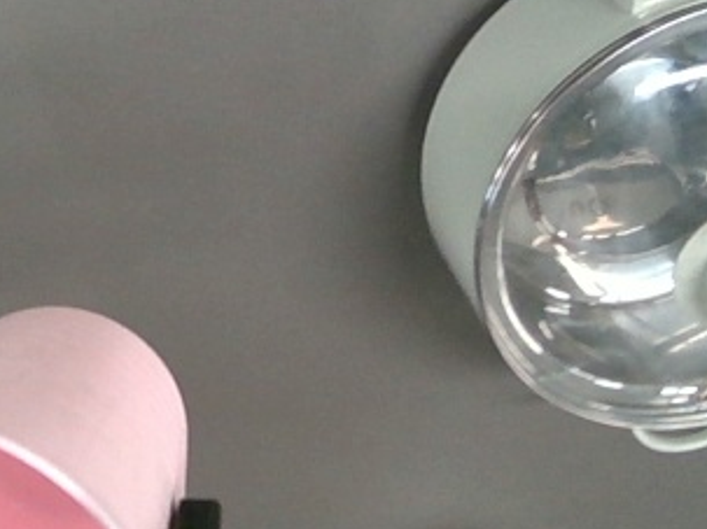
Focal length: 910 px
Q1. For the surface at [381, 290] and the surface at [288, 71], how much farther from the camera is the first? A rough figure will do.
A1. Something like 88 mm.

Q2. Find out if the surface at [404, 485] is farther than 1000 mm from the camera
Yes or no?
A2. No.

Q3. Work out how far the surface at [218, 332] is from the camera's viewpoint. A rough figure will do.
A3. Depth: 615 mm.

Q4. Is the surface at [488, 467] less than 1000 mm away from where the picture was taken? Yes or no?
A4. Yes.

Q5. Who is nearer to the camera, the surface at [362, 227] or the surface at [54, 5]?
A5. Pretty sure it's the surface at [54, 5].

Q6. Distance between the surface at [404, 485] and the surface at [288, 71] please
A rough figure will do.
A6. Estimated: 346 mm.

